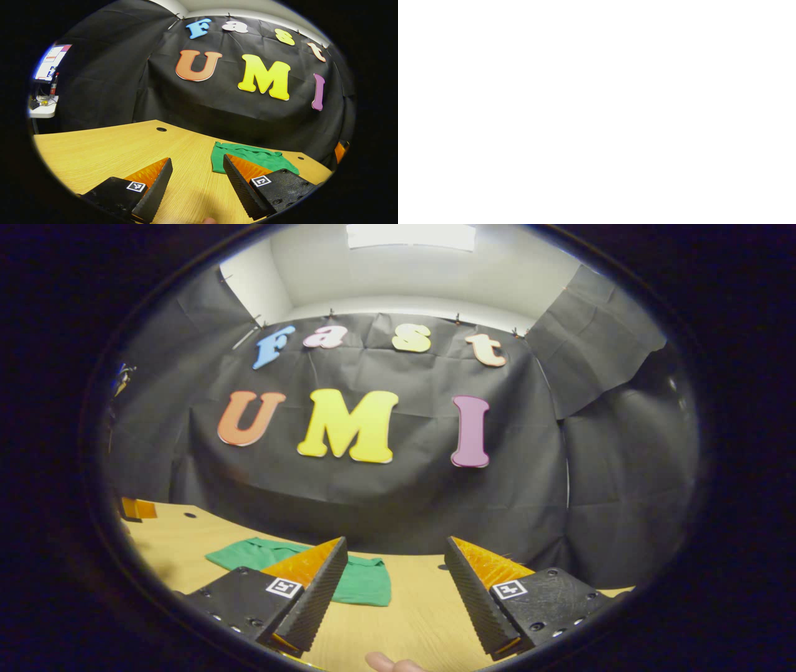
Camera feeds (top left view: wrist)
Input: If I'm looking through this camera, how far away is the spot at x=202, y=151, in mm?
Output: 312 mm.
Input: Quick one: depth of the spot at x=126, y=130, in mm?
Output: The depth is 291 mm.
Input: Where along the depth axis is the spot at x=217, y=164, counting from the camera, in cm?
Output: Around 23 cm.
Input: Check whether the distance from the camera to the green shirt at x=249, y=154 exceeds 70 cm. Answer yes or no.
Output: no
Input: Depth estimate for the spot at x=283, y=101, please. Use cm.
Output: The depth is 41 cm.
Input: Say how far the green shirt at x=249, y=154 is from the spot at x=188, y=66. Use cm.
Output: The distance is about 63 cm.
